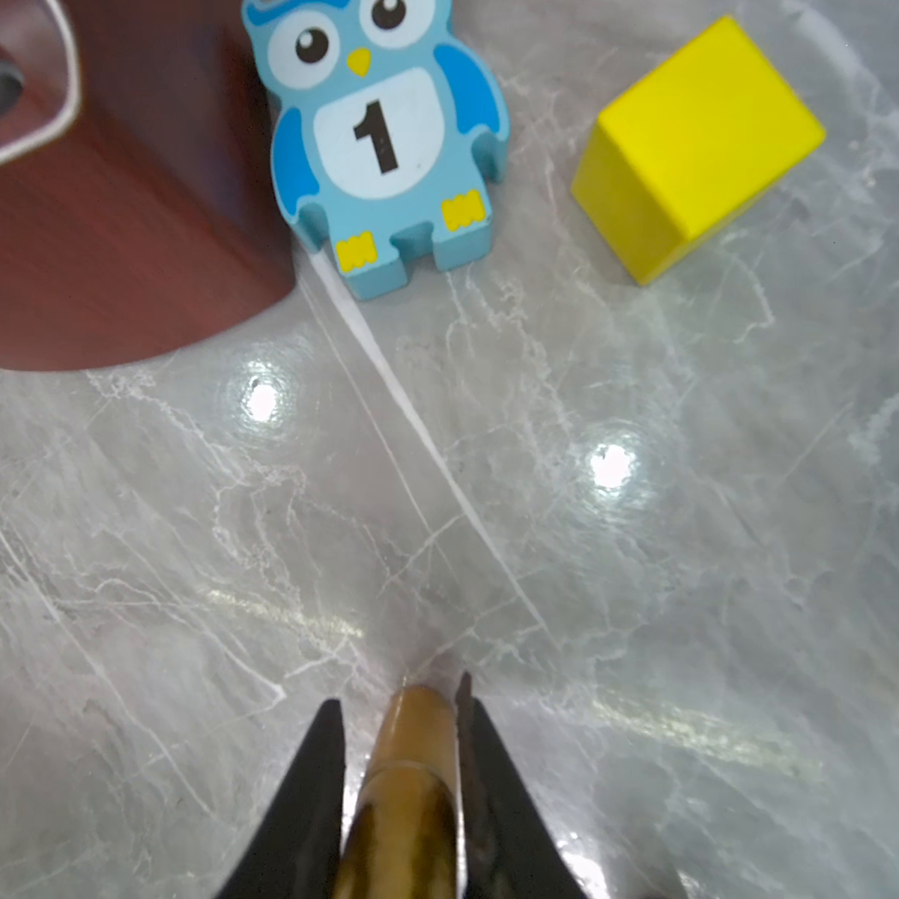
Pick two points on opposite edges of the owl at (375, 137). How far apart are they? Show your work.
Real span ≈ 5.4 cm
Edges: (271, 156), (508, 114)
Span in pixels = √((508 - 271)² + (156 - 114)²) = 241 px
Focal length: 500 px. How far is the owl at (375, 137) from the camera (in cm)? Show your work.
Distance from the camera = focal length · real span / span in pixels = 500 · 5.4 / 241 = 11.2 cm
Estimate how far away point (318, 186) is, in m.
0.115
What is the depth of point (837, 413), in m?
0.116
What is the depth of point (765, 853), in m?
0.116
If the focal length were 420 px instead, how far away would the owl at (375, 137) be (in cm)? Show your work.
Distance from the camera = focal length · real span / span in pixels = 420 · 5.4 / 241 = 9.4 cm
